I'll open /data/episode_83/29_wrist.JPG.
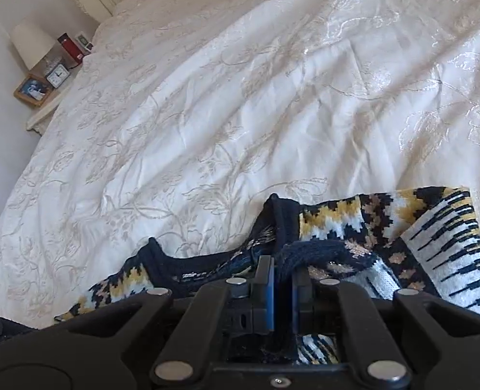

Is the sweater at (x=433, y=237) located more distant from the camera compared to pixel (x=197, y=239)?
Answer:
No
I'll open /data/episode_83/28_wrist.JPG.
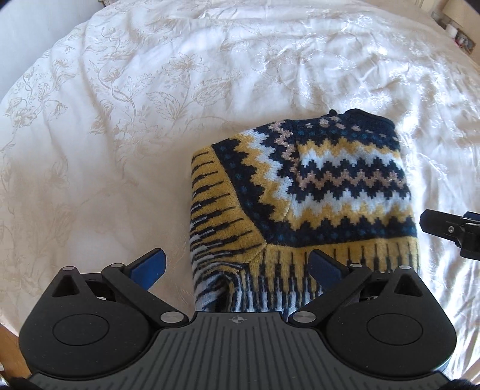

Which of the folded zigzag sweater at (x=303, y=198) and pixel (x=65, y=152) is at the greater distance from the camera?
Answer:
Pixel (x=65, y=152) is farther.
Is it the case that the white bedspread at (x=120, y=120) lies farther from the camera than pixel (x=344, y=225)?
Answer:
Yes
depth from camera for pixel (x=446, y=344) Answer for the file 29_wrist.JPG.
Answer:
About 5.8 centimeters.
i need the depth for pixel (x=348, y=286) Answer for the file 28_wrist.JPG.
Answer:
Close to 7.6 centimeters.
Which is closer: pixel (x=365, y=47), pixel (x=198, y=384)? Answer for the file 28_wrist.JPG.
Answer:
Going with pixel (x=198, y=384).
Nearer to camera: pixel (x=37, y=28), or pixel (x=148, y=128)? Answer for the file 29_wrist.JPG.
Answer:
It looks like pixel (x=148, y=128) is nearer.
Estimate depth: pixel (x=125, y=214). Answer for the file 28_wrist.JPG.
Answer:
22.0 centimeters, roughly.
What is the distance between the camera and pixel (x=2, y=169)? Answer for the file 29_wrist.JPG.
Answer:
Pixel (x=2, y=169) sits about 147.2 centimeters away.
